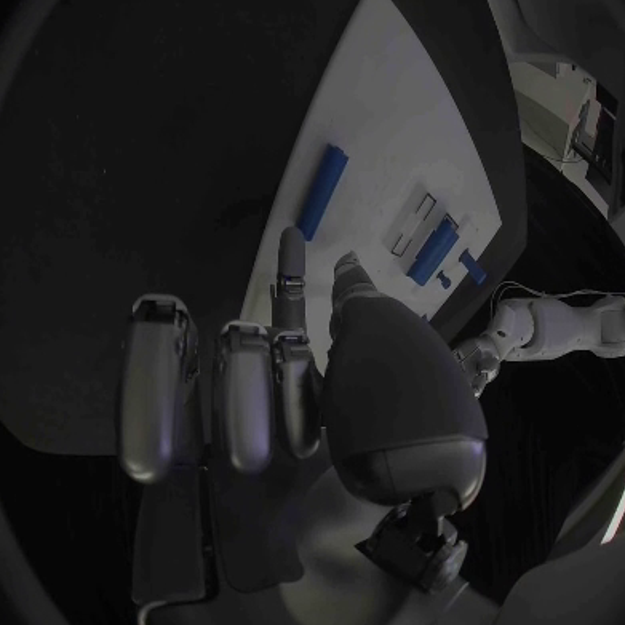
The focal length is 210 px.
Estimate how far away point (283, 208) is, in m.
0.135
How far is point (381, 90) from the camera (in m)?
0.107
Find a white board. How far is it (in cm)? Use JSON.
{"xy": [382, 99], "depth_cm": 11.2}
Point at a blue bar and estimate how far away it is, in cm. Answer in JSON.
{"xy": [441, 242], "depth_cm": 18.8}
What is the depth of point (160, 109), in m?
0.072
